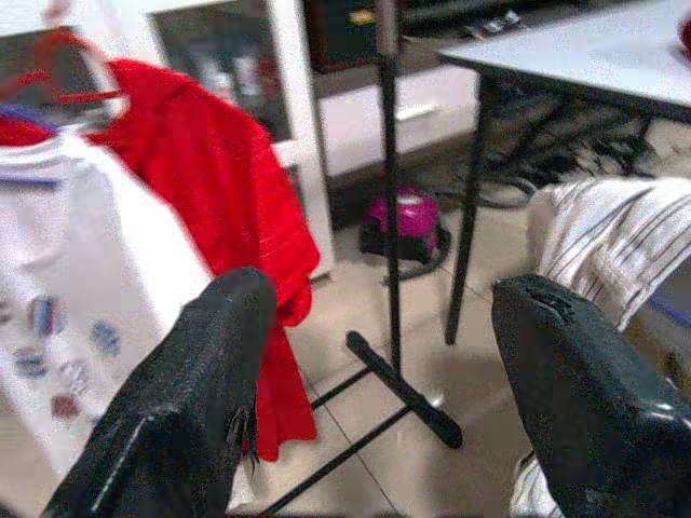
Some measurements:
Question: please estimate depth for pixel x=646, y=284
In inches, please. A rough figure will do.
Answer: About 11 inches.

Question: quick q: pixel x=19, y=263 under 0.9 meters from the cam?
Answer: Yes.

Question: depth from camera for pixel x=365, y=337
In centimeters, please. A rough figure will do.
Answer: About 115 centimeters.

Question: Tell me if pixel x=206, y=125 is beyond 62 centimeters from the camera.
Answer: No.

